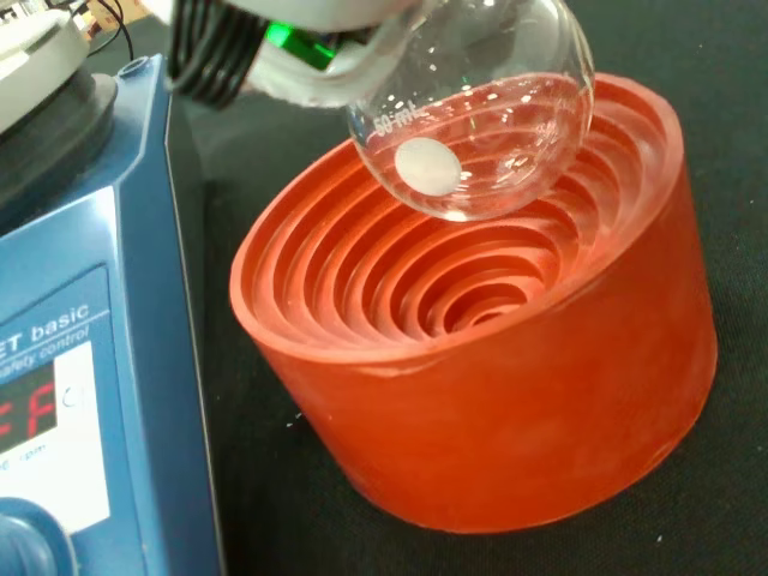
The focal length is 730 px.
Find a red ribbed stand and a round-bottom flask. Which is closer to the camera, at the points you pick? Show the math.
Red ribbed stand: pixel (480, 384), depth ≈ 11.8 cm
Round-bottom flask: pixel (480, 126), depth ≈ 14.1 cm
Depths: 11.8 < 14.1
Closer: red ribbed stand
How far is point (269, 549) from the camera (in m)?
0.16
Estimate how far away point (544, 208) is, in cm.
16.7
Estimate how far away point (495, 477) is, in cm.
13.1
